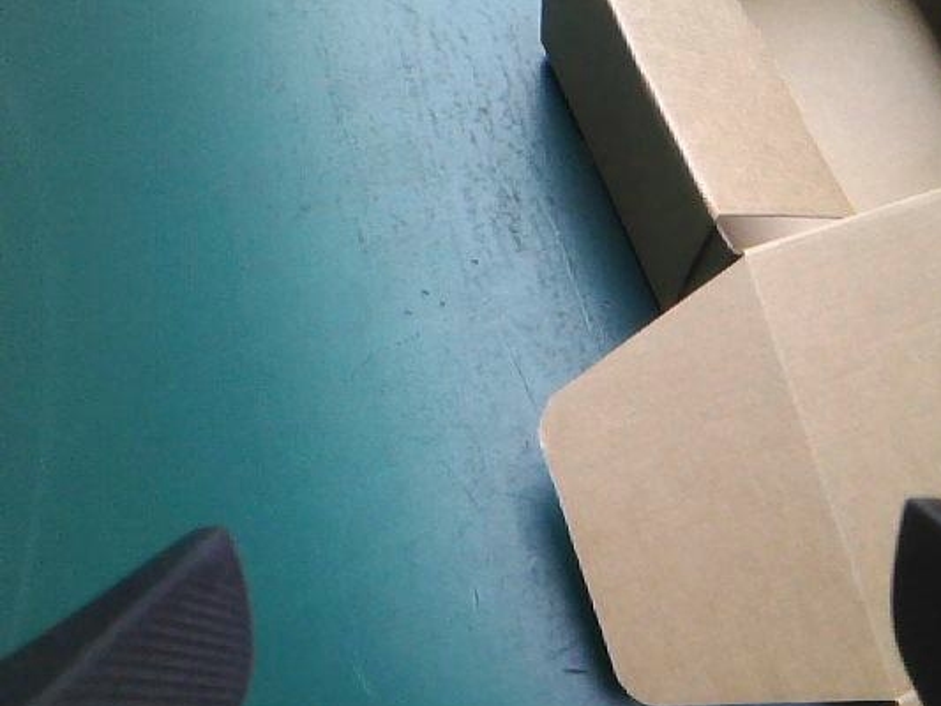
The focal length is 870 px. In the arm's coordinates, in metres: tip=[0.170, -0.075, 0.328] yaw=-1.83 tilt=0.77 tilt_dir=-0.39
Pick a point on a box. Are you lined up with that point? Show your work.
Box: at (754, 105)
Going straight down, the gripper lands at: (488, 670)
Gap right in the picture ≈ 0.112 m
Gap up in the picture ≈ 0.227 m
Picture right, in the arm's axes = (cos(yaw), sin(yaw)) = (cos(-1.83), sin(-1.83)) = (-0.256, -0.967)
Picture up, in the arm's axes = (-sin(yaw), cos(yaw)) = (0.967, -0.256)
Move = gap right * picture right + gap up * picture up = 0.112 * (-0.256, -0.967) + 0.227 * (0.967, -0.256) = (0.191, -0.166) m
Target = tip + move = (0.170, -0.075) + (0.191, -0.166) = (0.361, -0.241) m
Length of the move = sqrt(0.191^2 + (-0.166)^2) = 0.253 m
Lined up (within 0.02 m)? 0.253 >= 0.02, so no
